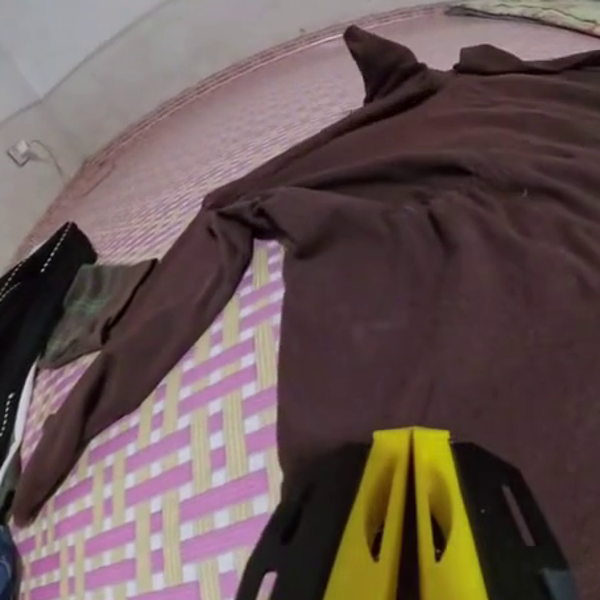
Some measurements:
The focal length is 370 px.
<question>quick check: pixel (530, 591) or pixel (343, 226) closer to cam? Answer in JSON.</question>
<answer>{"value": "pixel (530, 591)"}</answer>
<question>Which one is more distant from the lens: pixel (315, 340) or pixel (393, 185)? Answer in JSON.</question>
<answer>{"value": "pixel (393, 185)"}</answer>
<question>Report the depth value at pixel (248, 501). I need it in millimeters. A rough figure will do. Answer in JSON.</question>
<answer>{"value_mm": 180}</answer>
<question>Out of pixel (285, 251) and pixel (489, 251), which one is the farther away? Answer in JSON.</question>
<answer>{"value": "pixel (285, 251)"}</answer>
